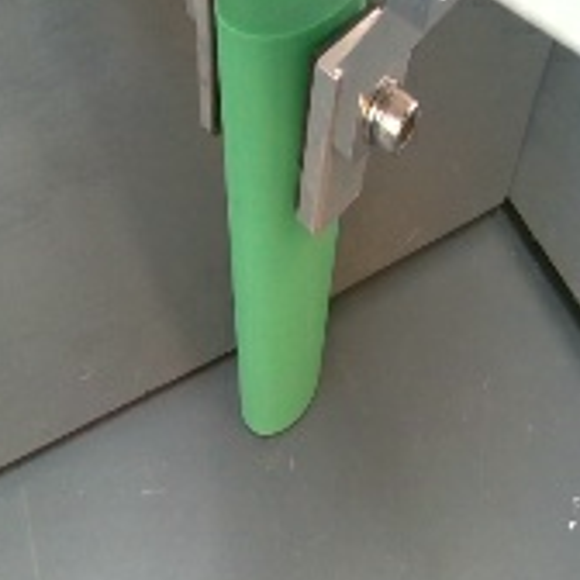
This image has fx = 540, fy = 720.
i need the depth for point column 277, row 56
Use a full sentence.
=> The estimated depth of point column 277, row 56 from the camera is 12.0 centimetres.
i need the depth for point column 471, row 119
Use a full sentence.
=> The estimated depth of point column 471, row 119 from the camera is 26.3 centimetres.
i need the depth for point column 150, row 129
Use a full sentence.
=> The estimated depth of point column 150, row 129 from the camera is 20.9 centimetres.
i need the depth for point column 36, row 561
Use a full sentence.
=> The estimated depth of point column 36, row 561 from the camera is 20.9 centimetres.
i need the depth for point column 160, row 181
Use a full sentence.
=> The estimated depth of point column 160, row 181 from the camera is 21.4 centimetres.
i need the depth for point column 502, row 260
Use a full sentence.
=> The estimated depth of point column 502, row 260 from the camera is 28.0 centimetres.
